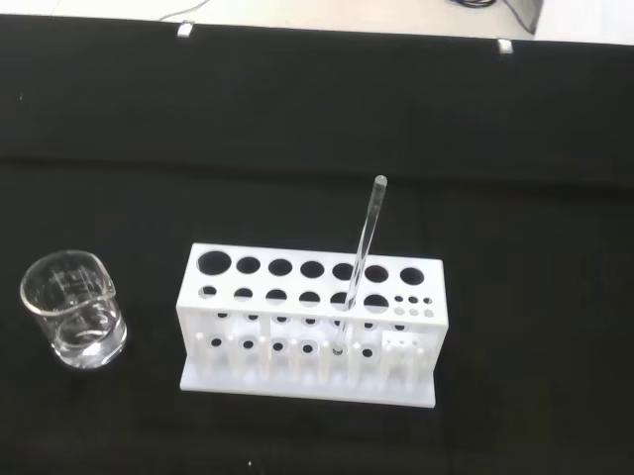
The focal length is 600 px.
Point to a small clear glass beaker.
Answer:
(74, 310)

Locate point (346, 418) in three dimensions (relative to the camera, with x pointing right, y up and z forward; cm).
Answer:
(2.3, -16.0, 53.8)

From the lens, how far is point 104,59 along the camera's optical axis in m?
0.896

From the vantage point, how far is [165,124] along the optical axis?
2.636ft

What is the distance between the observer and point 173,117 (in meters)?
0.814

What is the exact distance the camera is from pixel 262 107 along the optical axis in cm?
83.5

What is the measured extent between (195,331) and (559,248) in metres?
0.412

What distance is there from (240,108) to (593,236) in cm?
47.7

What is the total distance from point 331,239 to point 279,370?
0.582 ft

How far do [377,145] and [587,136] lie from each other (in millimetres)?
285

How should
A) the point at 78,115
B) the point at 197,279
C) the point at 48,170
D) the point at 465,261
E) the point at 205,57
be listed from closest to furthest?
the point at 197,279, the point at 465,261, the point at 48,170, the point at 78,115, the point at 205,57

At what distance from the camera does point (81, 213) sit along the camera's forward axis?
692 millimetres

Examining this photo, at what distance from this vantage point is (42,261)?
1.710 feet

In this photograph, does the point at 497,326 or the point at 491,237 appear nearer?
the point at 497,326

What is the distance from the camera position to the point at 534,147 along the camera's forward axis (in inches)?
31.42

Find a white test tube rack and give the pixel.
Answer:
(308, 322)

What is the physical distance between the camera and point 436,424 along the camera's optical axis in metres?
0.538

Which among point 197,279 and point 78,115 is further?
point 78,115

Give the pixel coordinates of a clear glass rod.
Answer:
(359, 264)

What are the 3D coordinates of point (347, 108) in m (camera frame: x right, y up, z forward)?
(0.038, 0.181, 0.842)
